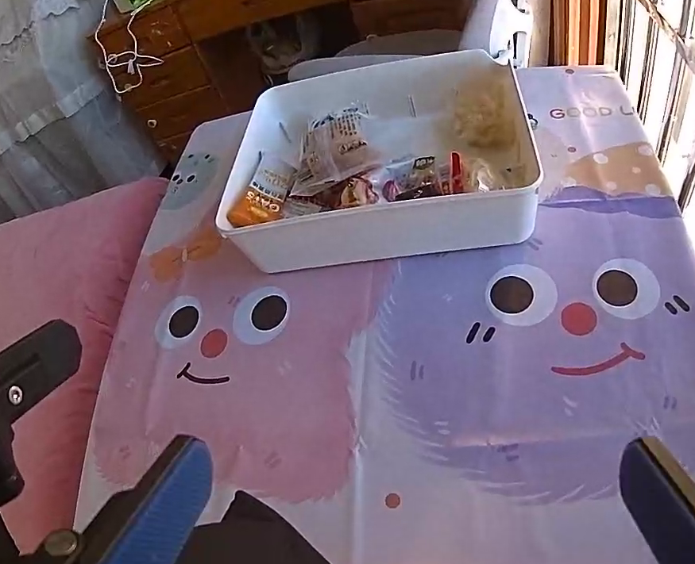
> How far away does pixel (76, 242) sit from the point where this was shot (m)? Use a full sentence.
Looking through the camera, pixel (76, 242) is about 0.921 metres away.
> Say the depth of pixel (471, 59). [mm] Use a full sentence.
From the lens, pixel (471, 59) is about 526 millimetres away.
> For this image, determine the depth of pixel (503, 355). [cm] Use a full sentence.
The range from the camera to pixel (503, 355) is 39.9 centimetres.
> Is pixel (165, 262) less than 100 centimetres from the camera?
yes
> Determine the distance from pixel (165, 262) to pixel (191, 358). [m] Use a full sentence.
The real-world distance between pixel (165, 262) and pixel (191, 358) is approximately 0.159 metres.
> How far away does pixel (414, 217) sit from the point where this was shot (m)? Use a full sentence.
In this image, the depth of pixel (414, 217) is roughly 0.426 metres.
